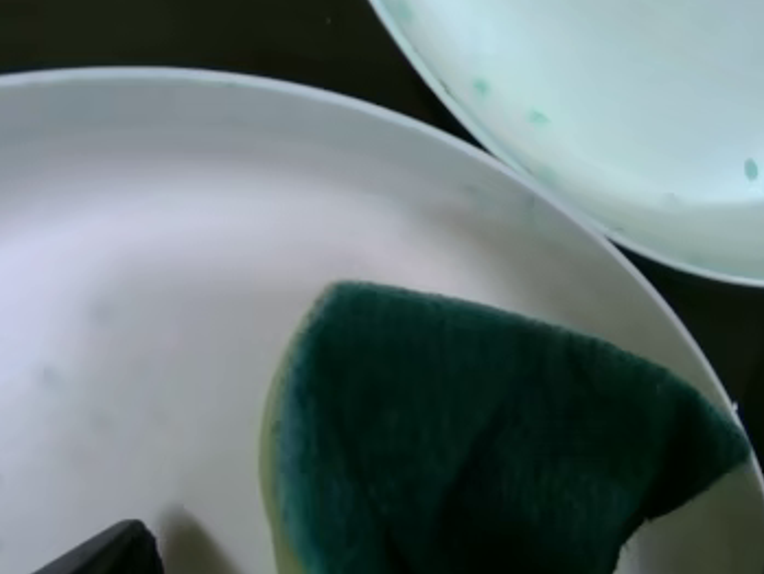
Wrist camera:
For a person standing where the camera is and facing the same way, which hand, right or left, is farther from the white plate located at (58, 239)?
Options: left | right
right
Is less or more of the white plate located at (58, 239) found on the photo's left half than on its right half?
Options: more | less
more
